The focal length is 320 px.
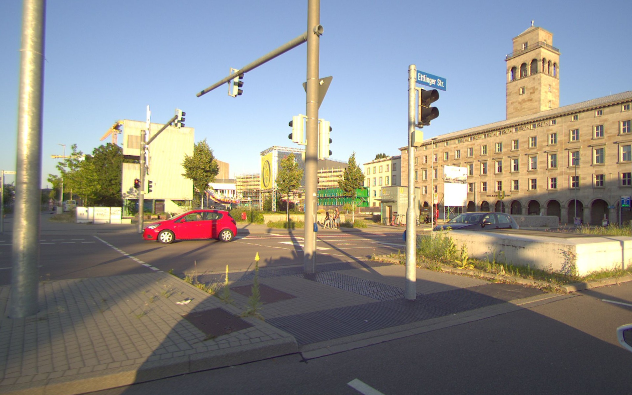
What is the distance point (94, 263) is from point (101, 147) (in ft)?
275

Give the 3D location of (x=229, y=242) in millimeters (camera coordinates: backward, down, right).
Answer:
(-14885, 1868, -4069)

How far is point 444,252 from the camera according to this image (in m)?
8.47

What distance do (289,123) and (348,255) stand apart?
185 inches

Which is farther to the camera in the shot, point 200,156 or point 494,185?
point 494,185

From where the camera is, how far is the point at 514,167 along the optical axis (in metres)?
69.1

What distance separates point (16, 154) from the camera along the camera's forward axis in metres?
3.76

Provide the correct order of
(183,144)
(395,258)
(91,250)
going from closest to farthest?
(395,258) < (91,250) < (183,144)

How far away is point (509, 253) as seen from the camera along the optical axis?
751 centimetres

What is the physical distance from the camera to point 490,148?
241ft

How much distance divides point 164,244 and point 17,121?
1089cm

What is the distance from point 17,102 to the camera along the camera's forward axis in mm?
3725

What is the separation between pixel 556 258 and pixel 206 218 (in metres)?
13.0

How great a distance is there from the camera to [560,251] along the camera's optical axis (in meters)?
6.57

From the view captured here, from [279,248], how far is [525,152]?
233 feet

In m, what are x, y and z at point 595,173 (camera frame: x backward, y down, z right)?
(-56.54, -4.42, 48.43)

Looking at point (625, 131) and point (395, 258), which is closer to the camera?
point (395, 258)

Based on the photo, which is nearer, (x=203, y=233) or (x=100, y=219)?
(x=203, y=233)

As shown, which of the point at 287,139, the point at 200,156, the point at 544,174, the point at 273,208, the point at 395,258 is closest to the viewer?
the point at 287,139

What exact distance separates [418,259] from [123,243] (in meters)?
12.3

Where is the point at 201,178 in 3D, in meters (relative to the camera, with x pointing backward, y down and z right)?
(-24.52, -1.55, -8.81)

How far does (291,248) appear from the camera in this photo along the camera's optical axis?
12324mm

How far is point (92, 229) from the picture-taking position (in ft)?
71.0
